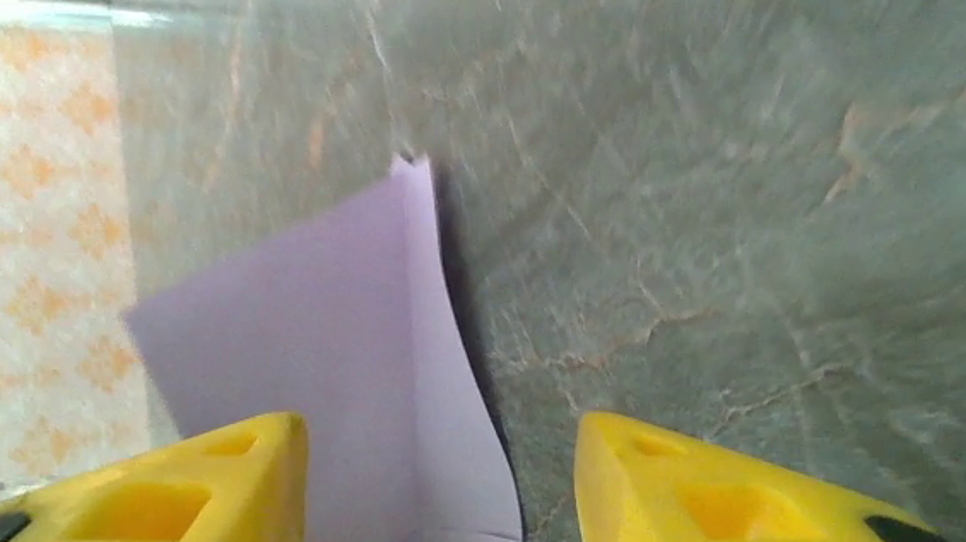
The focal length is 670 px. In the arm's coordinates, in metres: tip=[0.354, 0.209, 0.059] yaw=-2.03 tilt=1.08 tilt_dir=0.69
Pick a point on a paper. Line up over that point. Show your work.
Paper: at (315, 371)
Spot straight below the gripper: (674, 381)
Offset right in the image: about -0.077 m
Offset up in the image: about -0.015 m
Image right, in the arm's axes = (cos(yaw), sin(yaw)) = (cos(-2.03), sin(-2.03)) = (-0.443, -0.896)
Image up, in the arm's axes = (-sin(yaw), cos(yaw)) = (0.896, -0.443)
Move = offset right * image right + offset up * image up = -0.077 * (-0.443, -0.896) + (-0.015) * (0.896, -0.443) = (0.021, 0.076) m
New position = tip + move = (0.354, 0.209) + (0.021, 0.076) = (0.375, 0.285) m
Length of the move = sqrt(0.021^2 + 0.076^2) = 0.079 m
Lined up to begin with (within 0.02 m)? 0.079 >= 0.02, so no
